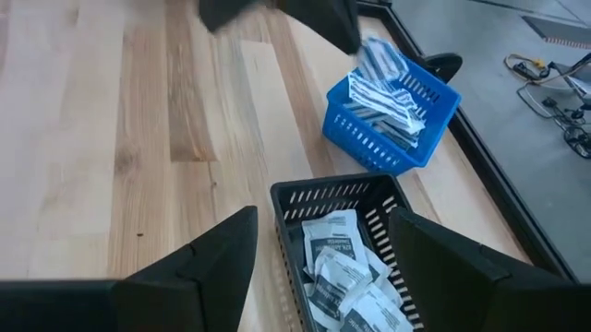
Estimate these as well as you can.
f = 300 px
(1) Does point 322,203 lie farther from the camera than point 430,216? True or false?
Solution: False
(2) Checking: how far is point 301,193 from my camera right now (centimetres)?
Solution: Approximately 23 cm
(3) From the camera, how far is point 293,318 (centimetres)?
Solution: Approximately 22 cm
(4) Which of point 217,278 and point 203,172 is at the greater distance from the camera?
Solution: Point 203,172
